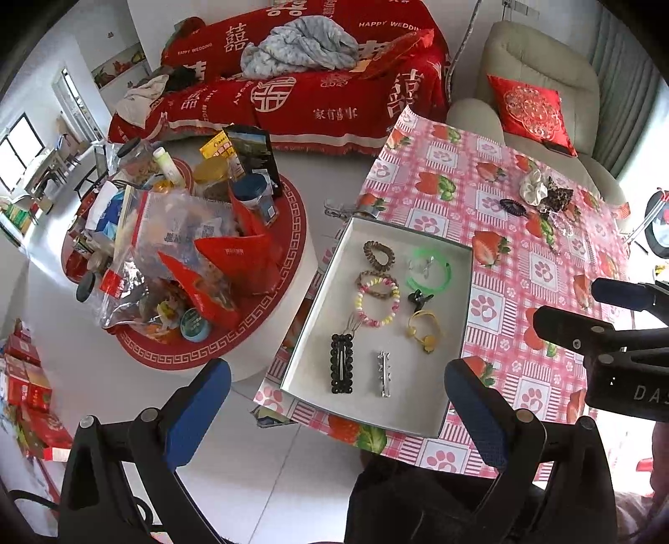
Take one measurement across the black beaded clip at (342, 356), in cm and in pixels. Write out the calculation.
True size ≈ 10.1 cm
Edges: (338, 393), (347, 321)
Size in the image = √((347 − 338)² + (393 − 321)²) = 73 px
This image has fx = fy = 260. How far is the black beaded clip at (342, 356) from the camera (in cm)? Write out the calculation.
Distance from the camera = focal length × true size ÷ size in the image = 260 × 10.1 ÷ 73 = 36.0 cm
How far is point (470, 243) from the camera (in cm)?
41.7
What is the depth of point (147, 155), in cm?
72.1
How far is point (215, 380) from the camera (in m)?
0.10
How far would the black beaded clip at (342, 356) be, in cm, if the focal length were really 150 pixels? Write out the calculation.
Distance from the camera = focal length × true size ÷ size in the image = 150 × 10.1 ÷ 73 = 20.8 cm
